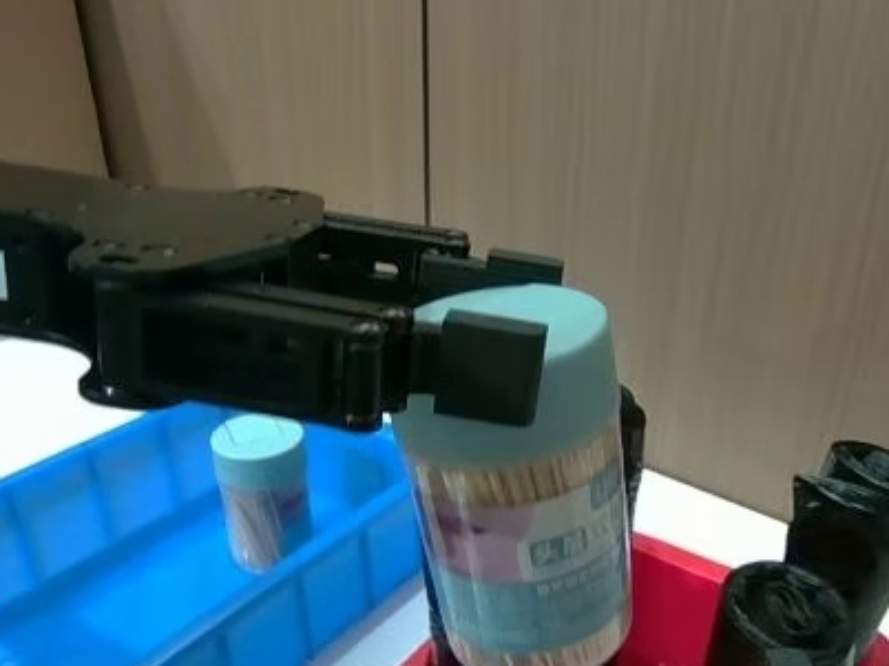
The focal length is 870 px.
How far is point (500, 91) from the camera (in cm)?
58.4
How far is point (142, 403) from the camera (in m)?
0.147
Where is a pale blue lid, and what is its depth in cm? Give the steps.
Pixel: (257, 452)
Endpoints: (213, 451), (304, 451)
Span in pixels = 304 - 213 = 91 px
Physical span ≈ 4.7 cm
Depth = focal length × physical span / span in pixels = 870 × 4.7 / 91 = 44.9 cm
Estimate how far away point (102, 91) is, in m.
0.813
